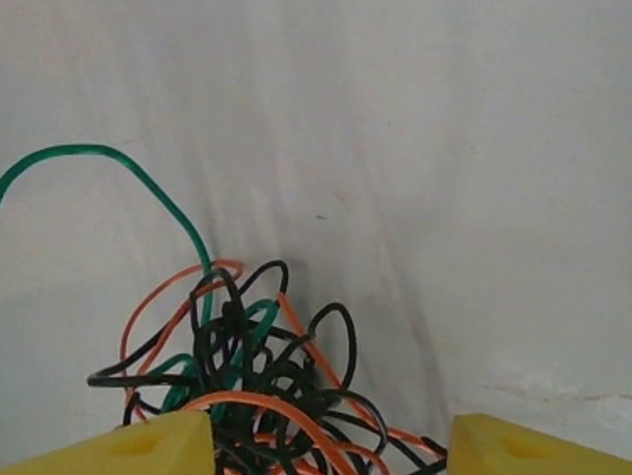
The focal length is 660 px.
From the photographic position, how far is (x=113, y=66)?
0.245m

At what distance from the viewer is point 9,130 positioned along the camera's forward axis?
12.74 inches

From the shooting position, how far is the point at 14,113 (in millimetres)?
317

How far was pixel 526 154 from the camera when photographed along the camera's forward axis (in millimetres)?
138

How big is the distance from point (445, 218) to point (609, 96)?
4.6 centimetres

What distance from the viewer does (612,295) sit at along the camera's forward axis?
5.19 inches

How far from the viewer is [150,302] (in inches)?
10.19

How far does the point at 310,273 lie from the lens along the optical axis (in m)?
0.192

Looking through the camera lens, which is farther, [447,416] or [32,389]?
[32,389]

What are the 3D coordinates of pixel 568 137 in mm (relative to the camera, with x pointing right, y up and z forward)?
(51, 20, 131)

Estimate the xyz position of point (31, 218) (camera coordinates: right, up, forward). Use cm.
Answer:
(-14.0, 1.0, 32.5)

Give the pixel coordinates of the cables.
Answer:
(267, 426)

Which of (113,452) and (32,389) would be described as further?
(32,389)

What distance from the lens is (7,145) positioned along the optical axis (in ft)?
1.079

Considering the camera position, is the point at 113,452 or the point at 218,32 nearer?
the point at 113,452

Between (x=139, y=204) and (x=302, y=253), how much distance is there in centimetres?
8.8

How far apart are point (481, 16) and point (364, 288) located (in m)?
0.076

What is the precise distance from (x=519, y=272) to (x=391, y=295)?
3.8 centimetres
